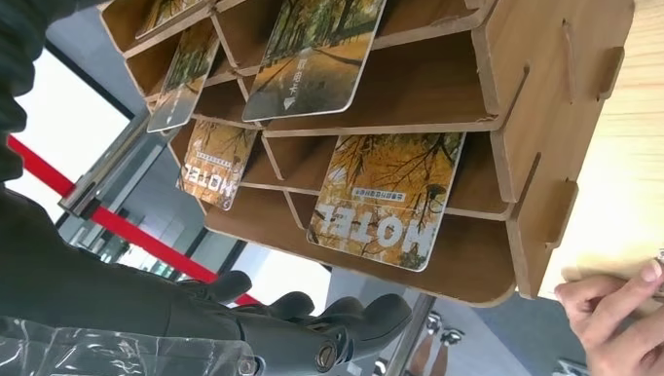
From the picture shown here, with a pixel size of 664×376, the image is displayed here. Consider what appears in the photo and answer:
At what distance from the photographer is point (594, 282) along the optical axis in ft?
1.123

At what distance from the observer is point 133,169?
7.721 ft

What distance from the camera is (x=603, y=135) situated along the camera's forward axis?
0.228 m

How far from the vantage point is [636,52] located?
0.186m

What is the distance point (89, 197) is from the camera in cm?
98.5

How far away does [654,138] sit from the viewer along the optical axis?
0.216 metres

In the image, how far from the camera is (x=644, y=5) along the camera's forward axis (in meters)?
0.171

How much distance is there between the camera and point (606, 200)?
26.8 cm

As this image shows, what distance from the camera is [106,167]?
40.55 inches
